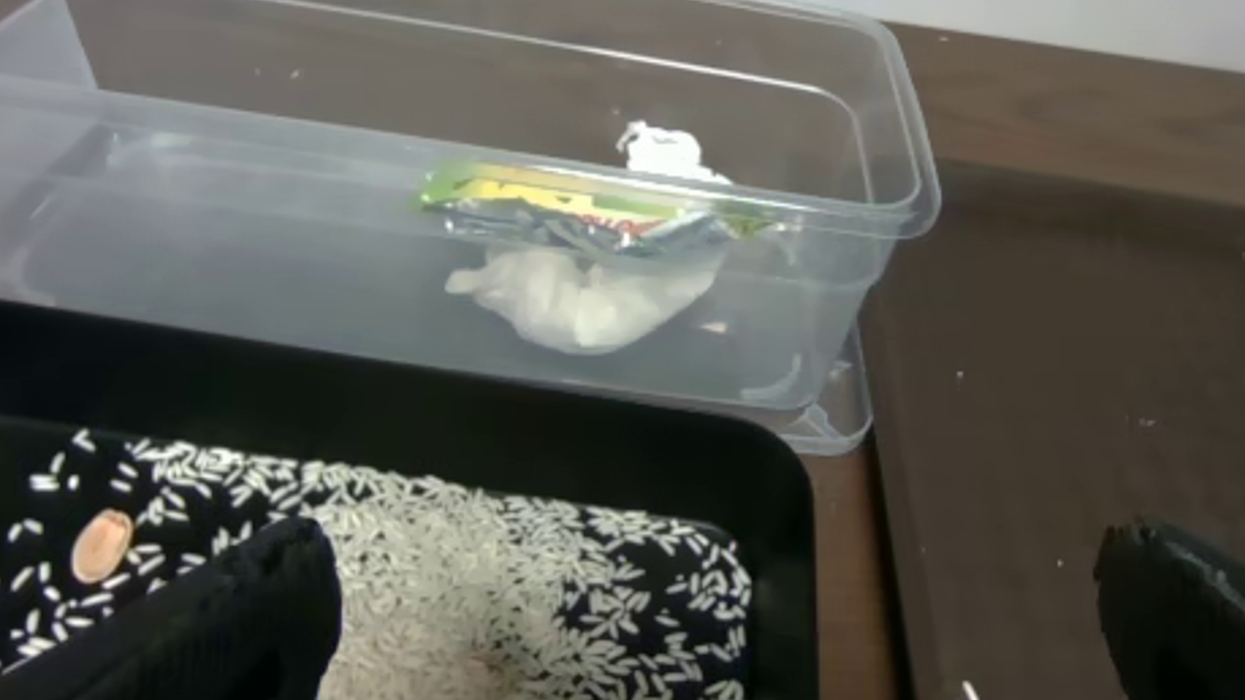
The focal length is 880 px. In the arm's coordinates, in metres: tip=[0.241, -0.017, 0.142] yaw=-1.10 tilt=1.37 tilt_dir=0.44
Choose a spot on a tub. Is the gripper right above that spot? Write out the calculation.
Tub: pixel (166, 172)
Where the gripper would land: below the picture
Error right in the picture ≈ -0.144 m
Error up in the picture ≈ 0.152 m
Picture right, in the arm's axes = (cos(yaw), sin(yaw)) = (cos(-1.10), sin(-1.10)) = (0.454, -0.891)
Picture up, in the arm's axes = (-sin(yaw), cos(yaw)) = (0.891, 0.454)
Move = error right × picture right + error up × picture up = -0.144 × (0.454, -0.891) + 0.152 × (0.891, 0.454) = (0.070, 0.197) m
New position = tip + move = (0.241, -0.017) + (0.070, 0.197) = (0.311, 0.180) m
Distance to move = √(0.070² + 0.197²) = 0.209 m
Lined up (within 0.02 m)? 0.209 ≥ 0.02, so no
